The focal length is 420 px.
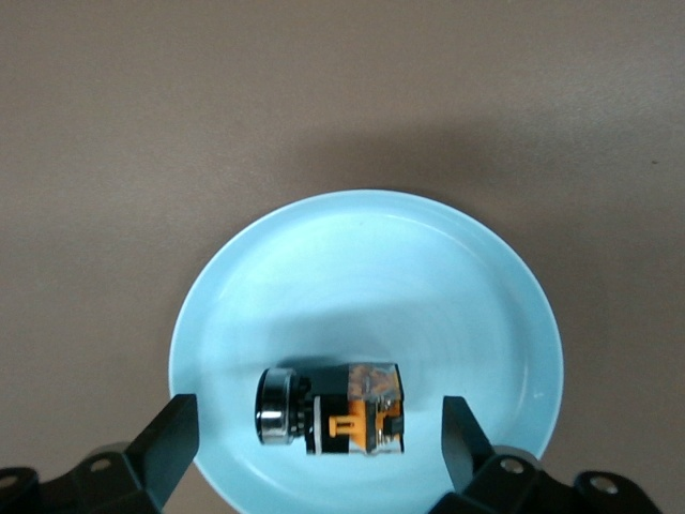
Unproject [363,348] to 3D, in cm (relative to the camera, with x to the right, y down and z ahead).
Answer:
(0.9, 4.4, 20.9)

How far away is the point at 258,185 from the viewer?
198 millimetres

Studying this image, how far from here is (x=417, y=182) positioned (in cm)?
19.7

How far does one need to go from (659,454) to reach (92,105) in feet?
1.110

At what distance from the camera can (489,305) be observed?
0.198 metres

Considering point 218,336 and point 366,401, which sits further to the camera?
point 218,336

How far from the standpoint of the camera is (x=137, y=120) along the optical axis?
192 millimetres

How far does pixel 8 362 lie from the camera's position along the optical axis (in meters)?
0.216

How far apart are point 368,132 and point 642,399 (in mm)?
198

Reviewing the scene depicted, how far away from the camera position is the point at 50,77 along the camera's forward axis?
0.189 meters

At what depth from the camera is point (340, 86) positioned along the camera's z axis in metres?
0.188

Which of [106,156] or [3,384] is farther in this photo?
[3,384]

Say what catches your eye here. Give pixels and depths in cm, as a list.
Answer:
- light blue plate (364,269): 19.8 cm
- orange switch (333,412): 18.2 cm

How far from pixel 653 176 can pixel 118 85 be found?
0.254 m

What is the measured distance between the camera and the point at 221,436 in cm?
21.3

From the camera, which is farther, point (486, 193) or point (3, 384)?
point (3, 384)

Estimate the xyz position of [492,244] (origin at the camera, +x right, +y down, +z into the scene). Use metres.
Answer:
(0.065, -0.007, 0.184)

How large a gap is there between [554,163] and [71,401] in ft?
0.902
